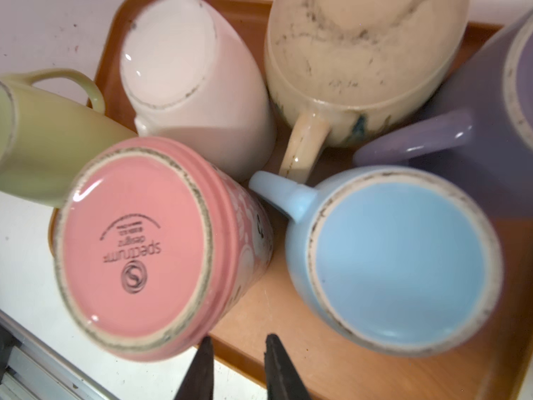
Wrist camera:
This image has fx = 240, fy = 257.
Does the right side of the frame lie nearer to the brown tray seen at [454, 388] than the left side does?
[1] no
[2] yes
2
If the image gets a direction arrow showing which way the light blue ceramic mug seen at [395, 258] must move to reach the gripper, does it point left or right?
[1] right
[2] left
2
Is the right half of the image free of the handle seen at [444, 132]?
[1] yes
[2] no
2
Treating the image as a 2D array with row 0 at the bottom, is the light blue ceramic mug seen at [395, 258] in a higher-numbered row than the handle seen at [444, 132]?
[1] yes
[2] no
2
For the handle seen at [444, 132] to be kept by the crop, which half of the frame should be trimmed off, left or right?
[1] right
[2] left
2
